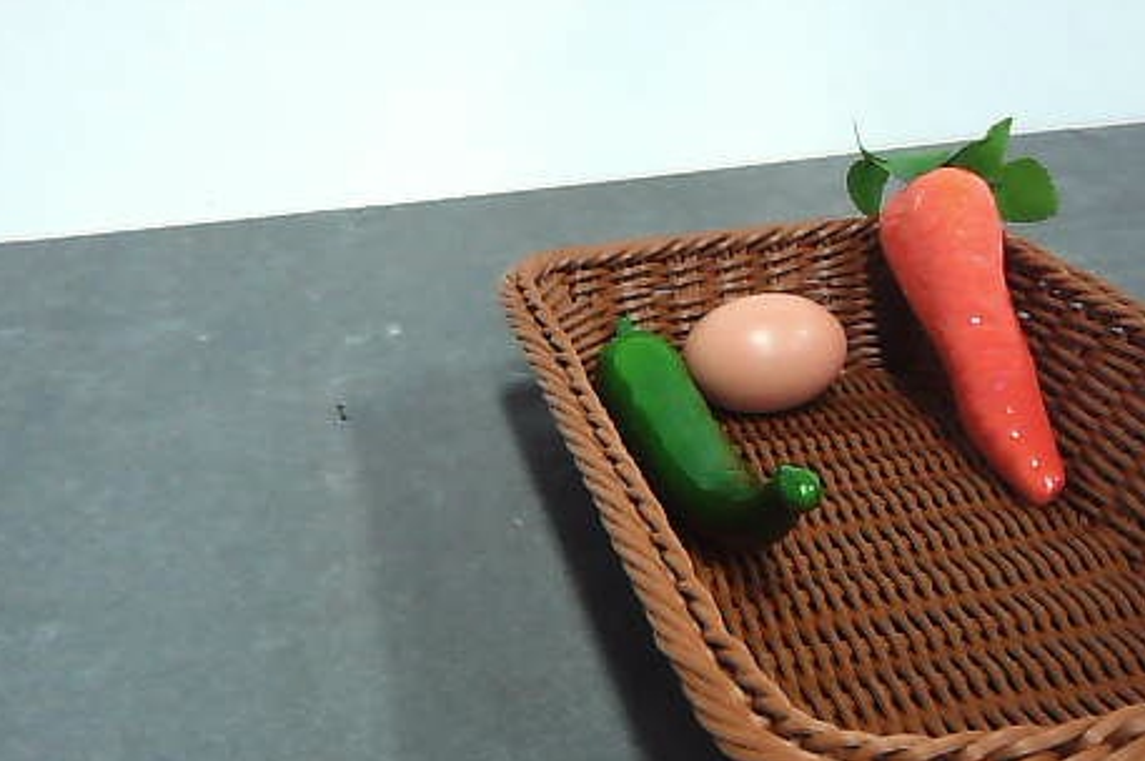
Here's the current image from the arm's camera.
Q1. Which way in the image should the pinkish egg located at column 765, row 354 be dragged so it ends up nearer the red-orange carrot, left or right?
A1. right

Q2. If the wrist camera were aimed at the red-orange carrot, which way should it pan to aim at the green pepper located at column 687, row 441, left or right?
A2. left

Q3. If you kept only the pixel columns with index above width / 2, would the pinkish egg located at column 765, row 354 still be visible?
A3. yes

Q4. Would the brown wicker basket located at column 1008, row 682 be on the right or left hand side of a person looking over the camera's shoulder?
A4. right

